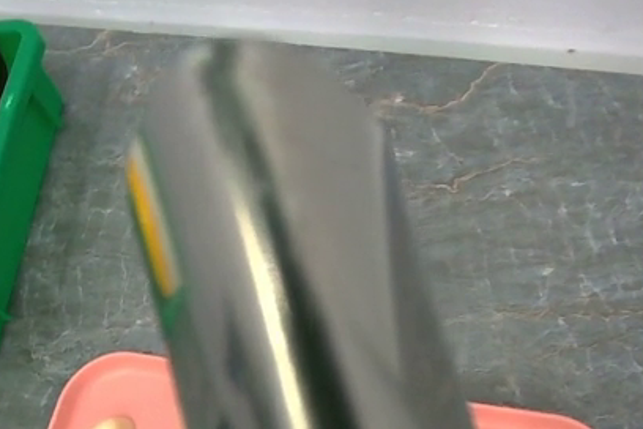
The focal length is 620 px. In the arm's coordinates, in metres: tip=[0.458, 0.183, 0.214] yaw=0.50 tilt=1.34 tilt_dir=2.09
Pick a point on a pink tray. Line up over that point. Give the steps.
Pink tray: at (123, 384)
Going straight down, the gripper lands at: (353, 380)
Gap right in the picture ≈ -0.153 m
Gap up in the picture ≈ 0.068 m
Picture right, in the arm's axes = (cos(yaw), sin(yaw)) = (cos(0.50), sin(0.50)) = (0.878, 0.479)
Picture up, in the arm's axes = (-sin(yaw), cos(yaw)) = (-0.479, 0.878)
Move = gap right × picture right + gap up × picture up = -0.153 × (0.878, 0.479) + 0.068 × (-0.479, 0.878) = (-0.167, -0.014) m
Target = tip + move = (0.458, 0.183) + (-0.167, -0.014) = (0.291, 0.169) m
Length of the move = √((-0.167)² + (-0.014)²) = 0.168 m
Lined up already (within 0.02 m)? 0.168 ≥ 0.02, so no
